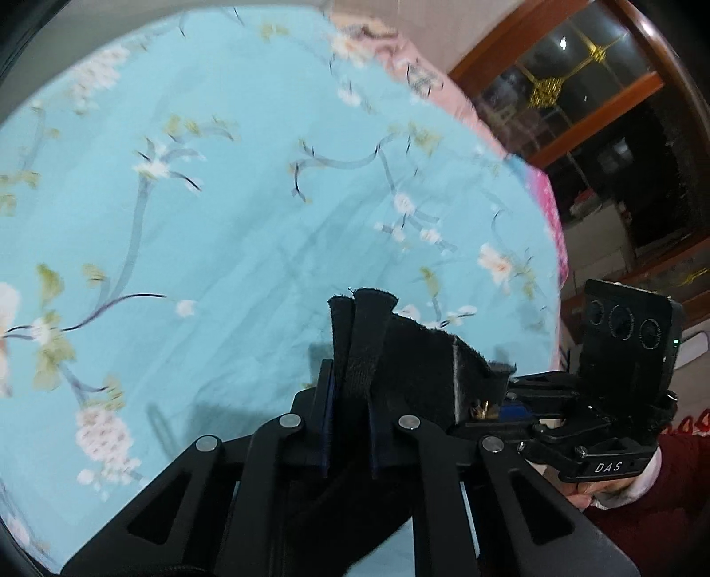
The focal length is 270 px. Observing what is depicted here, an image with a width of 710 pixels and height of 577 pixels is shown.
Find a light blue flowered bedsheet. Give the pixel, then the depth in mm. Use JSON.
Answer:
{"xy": [222, 222], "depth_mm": 185}

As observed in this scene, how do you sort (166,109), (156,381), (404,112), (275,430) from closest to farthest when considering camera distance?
(275,430)
(156,381)
(166,109)
(404,112)

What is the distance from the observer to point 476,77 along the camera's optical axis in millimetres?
1226

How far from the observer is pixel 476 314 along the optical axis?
25.7cm

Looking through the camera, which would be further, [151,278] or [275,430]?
[151,278]

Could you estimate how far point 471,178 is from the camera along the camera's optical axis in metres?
0.345

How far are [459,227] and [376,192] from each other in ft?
0.352

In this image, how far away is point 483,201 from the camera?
33.6 centimetres

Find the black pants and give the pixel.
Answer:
(417, 355)

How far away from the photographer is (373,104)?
319 mm

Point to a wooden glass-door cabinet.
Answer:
(590, 89)

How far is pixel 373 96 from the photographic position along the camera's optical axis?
32.7cm

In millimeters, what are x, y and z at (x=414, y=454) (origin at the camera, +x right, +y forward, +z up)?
(17, 65, -44)

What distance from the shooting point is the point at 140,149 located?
0.165 m

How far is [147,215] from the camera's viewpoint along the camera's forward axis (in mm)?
159

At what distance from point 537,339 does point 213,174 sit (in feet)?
1.359

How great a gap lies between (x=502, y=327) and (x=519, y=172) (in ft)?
3.750

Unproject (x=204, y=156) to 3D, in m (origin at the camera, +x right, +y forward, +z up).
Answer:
(-0.130, 0.194, 0.122)

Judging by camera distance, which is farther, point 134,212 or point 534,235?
point 534,235

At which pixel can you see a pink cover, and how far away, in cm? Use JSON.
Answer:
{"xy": [417, 67], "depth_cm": 95.8}
